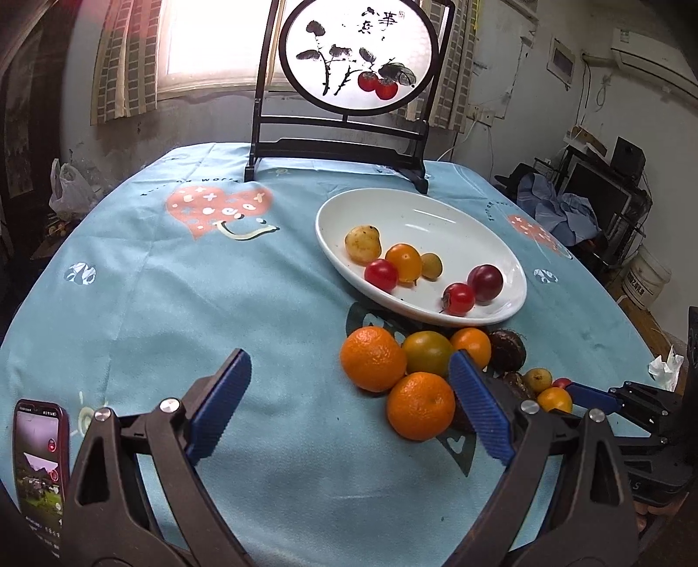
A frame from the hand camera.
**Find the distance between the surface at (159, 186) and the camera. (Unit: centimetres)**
33.8

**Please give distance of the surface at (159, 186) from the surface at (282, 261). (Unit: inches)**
11.2

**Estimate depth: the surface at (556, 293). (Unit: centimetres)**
29.8

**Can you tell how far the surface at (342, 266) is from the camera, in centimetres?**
22.3

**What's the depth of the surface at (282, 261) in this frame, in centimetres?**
26.5

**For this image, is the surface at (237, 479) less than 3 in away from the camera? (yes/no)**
no

